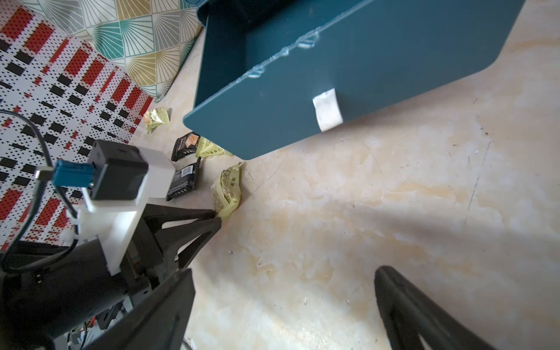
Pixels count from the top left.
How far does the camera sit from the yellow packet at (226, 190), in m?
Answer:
Somewhere near 0.269 m.
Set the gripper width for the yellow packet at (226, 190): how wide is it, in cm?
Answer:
I'd say 4.3 cm.
